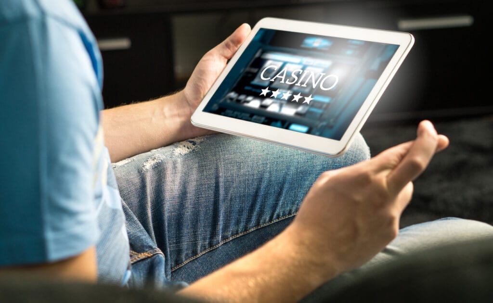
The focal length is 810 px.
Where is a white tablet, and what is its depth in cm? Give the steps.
Location: (304, 84)
Opposite edges: (193, 114), (408, 51)
Apparent size = √((408 - 193)² + (114 - 51)²) = 224 px
True size ≈ 25.0 cm
Distance = focal length × true size / apparent size = 810 × 25.0 / 224 = 90.4 cm
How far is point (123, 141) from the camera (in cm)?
94.7
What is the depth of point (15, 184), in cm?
63.8
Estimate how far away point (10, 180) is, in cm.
63.8
